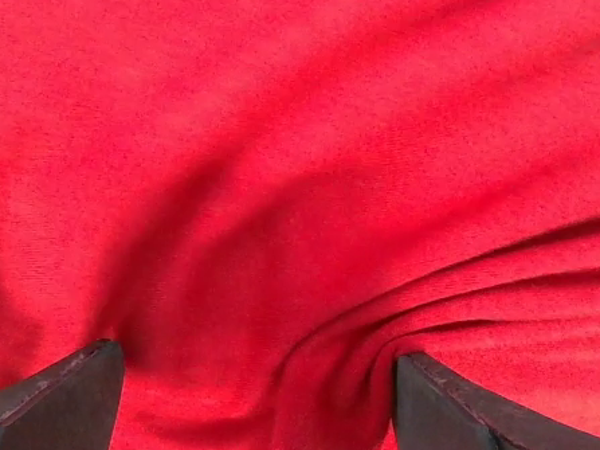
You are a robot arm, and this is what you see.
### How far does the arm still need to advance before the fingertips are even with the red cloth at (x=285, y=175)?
It's 1.4 centimetres.

